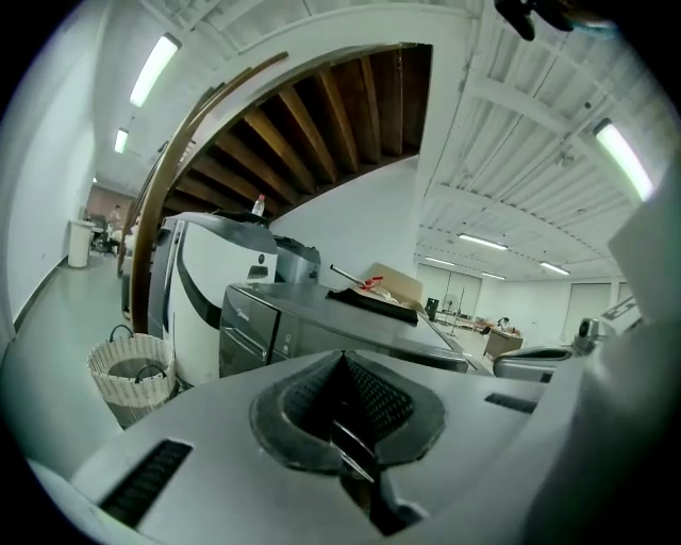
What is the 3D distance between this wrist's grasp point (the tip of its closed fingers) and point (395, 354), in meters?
0.191

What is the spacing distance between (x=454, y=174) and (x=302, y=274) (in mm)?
2191

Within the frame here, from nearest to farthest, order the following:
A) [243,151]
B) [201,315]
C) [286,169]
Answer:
[201,315], [243,151], [286,169]

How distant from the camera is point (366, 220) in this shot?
1.723 meters

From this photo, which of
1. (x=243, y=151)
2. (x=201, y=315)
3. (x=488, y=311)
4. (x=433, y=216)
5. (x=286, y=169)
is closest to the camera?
(x=201, y=315)

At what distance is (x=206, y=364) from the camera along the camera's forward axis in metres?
0.545

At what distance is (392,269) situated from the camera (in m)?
1.648

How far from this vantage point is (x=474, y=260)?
463.7cm

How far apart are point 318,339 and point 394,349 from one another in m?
0.139

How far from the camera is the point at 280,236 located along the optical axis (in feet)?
4.306

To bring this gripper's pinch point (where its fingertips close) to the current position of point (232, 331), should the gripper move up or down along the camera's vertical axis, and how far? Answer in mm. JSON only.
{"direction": "down", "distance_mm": 102}

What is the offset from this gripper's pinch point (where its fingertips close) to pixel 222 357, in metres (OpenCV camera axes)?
(-0.356, 0.198, 0.266)

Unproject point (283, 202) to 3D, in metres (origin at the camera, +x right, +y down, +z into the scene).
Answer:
(-0.725, -0.863, 1.853)

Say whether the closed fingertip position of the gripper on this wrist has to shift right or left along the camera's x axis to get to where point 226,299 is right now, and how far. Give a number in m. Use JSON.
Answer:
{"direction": "left", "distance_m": 0.320}

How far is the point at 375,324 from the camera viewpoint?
1.256 ft

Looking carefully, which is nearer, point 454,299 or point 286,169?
point 286,169

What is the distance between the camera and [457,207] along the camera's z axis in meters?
2.353

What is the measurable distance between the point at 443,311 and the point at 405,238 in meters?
5.415

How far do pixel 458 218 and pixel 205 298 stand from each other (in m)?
3.810

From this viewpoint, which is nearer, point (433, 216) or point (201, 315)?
point (201, 315)

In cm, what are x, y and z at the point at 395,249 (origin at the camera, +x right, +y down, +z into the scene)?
(58.5, -24.2, 169.4)

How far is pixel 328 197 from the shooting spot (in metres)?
1.799

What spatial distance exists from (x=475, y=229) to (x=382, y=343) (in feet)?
12.907

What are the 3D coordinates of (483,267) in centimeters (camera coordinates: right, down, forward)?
(490.7, -13.9, 449.6)

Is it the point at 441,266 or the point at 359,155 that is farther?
the point at 441,266

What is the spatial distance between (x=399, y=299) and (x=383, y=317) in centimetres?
107.8

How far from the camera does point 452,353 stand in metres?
0.258
